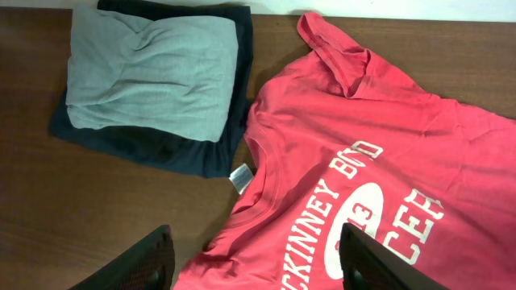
Is the T-shirt at <384, 158> on the gripper's right or left side? Right.
How far must the arm move sideways so the gripper is aligned with the dark blue garment at <149, 146>? 15.0 centimetres to the left.
How far does the arm still need to advance before the fingertips are even with the T-shirt at <384, 158>? 27.1 centimetres.
how far is the dark blue garment at <149, 146> in front of gripper along the direction its pointing 25.3 centimetres.
